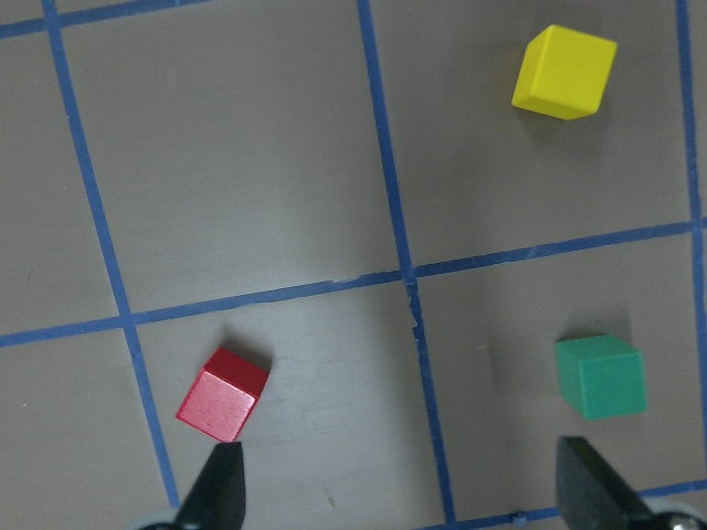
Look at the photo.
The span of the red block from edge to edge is 4.8 centimeters.
